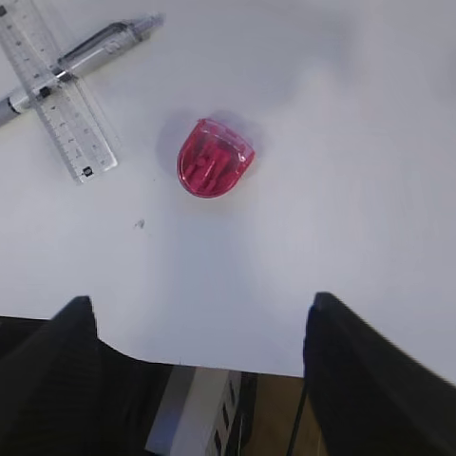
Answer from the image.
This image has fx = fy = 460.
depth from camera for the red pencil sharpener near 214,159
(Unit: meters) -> 0.255
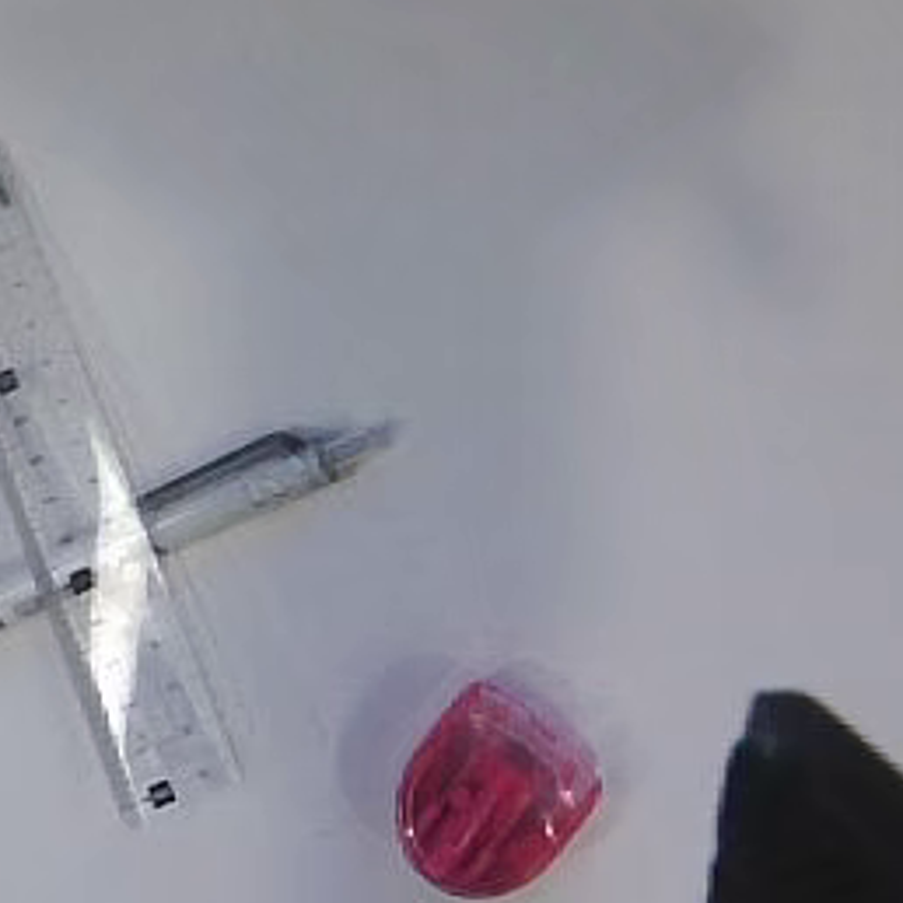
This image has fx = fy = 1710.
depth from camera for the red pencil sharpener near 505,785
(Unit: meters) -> 0.363
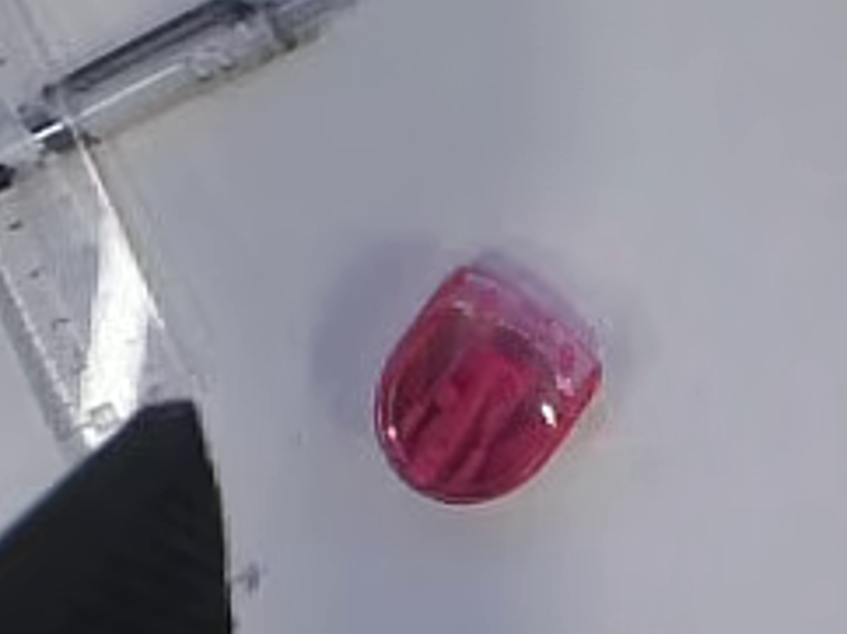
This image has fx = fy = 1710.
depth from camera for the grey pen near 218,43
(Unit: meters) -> 0.331
